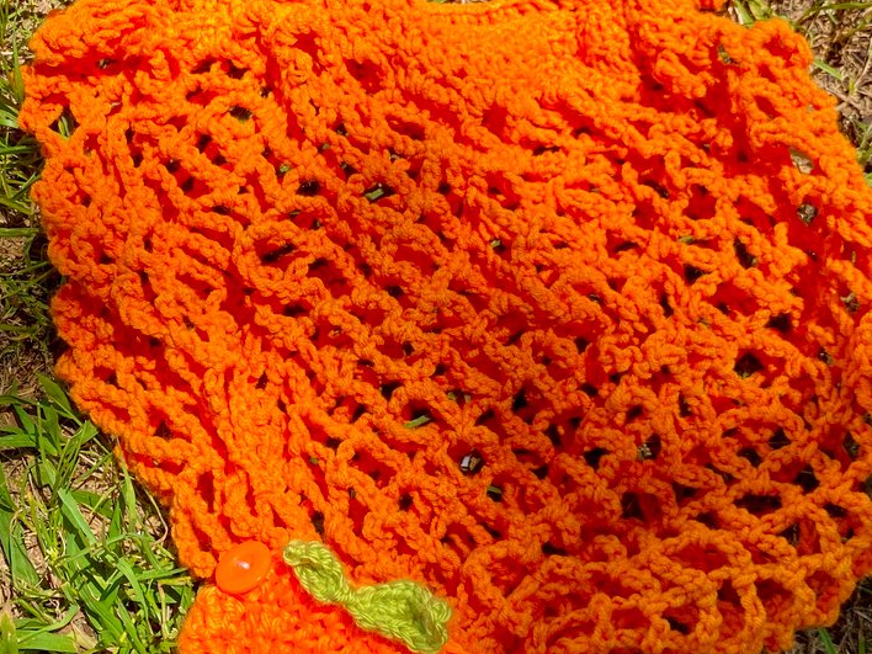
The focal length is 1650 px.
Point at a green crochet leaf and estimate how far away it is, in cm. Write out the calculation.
Location: (373, 600)
Opposite edges: (283, 553), (447, 637)
Size in pixels = sqrt((447 - 283)^2 + (637 - 553)^2) = 184 px
Real size ≈ 5.7 cm
Distance from the camera = focal length * real size / size in pixels = 1650 * 5.7 / 184 = 51.1 cm
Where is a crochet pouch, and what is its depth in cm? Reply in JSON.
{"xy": [457, 365], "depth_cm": 53.4}
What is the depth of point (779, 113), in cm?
52.7
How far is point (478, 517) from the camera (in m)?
0.529
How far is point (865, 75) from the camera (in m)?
0.578
